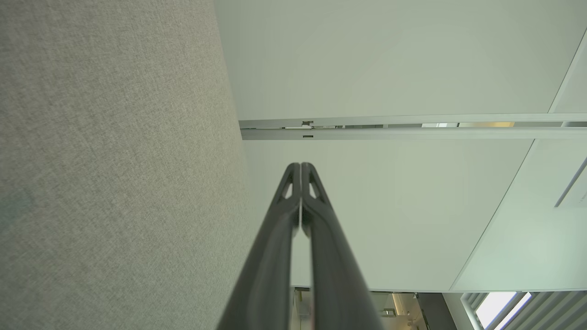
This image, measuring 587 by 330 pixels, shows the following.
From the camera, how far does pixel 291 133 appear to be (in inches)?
30.23

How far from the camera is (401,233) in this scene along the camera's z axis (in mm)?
968

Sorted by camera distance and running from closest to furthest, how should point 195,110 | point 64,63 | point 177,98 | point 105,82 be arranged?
point 64,63 < point 105,82 < point 177,98 < point 195,110

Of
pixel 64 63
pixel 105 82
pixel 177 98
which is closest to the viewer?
pixel 64 63

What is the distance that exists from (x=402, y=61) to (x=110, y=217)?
0.739 metres

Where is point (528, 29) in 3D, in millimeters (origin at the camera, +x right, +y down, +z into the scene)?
(656, -353, 583)

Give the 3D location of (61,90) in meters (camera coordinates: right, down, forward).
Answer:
(-0.144, -0.040, 0.129)

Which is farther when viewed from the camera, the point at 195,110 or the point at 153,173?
the point at 195,110

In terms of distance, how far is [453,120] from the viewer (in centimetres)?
73.0

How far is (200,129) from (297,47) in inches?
18.06

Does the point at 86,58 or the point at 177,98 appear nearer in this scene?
the point at 86,58

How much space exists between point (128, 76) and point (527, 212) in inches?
52.38

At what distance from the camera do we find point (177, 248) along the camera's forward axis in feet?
0.760

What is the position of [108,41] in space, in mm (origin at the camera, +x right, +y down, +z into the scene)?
(-140, -86, 160)

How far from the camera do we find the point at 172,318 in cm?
22.1

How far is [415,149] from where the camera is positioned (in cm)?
78.1

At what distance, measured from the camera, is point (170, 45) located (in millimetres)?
228

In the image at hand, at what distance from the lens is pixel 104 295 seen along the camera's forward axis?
153 mm

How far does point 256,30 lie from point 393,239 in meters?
0.992

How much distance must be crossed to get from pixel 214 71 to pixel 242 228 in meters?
0.276

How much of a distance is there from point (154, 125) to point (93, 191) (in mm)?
78

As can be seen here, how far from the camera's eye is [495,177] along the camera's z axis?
803mm
